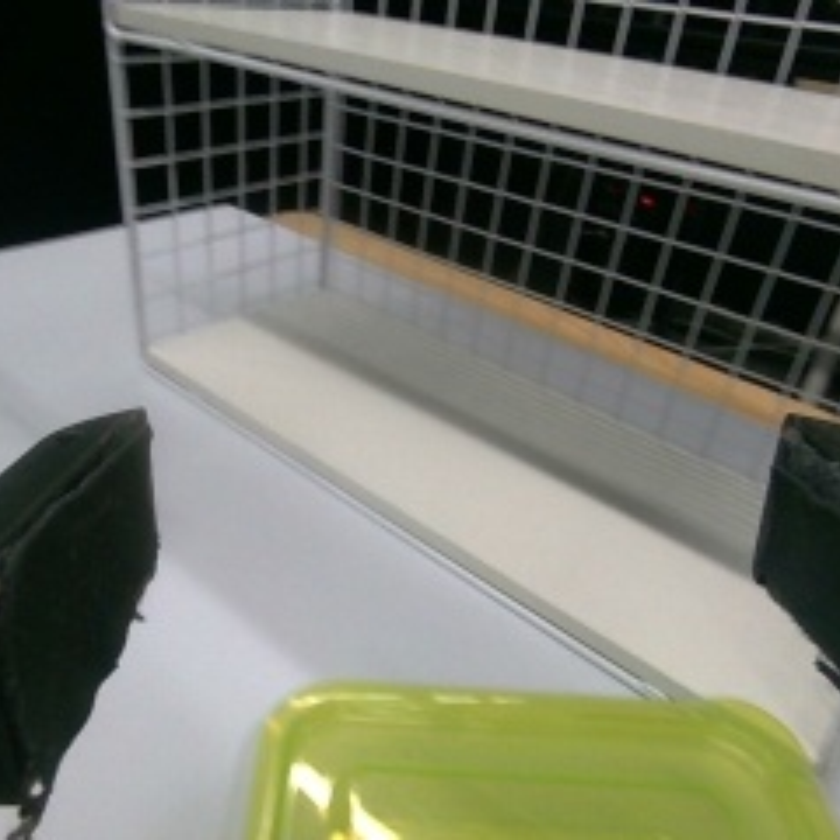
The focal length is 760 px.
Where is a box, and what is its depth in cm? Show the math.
Location: (533, 771)
Edge pixels: (257, 761), (806, 761)
Size in pixels = 806 - 257 = 549 px
Actual size ≈ 15.1 cm
Depth = focal length × actual size / size in pixels = 760 × 15.1 / 549 = 20.9 cm
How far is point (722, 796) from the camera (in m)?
0.20
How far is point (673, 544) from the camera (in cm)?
34.2
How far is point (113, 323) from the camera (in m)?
0.51
